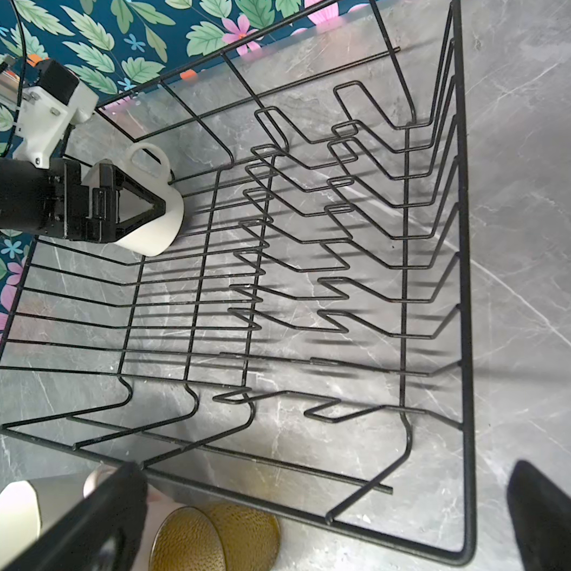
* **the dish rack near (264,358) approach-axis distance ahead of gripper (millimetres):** 216
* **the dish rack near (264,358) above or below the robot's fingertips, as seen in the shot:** above
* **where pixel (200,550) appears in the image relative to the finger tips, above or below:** below
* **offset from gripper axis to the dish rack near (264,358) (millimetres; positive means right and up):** -51, -135
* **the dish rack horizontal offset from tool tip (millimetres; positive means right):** -51
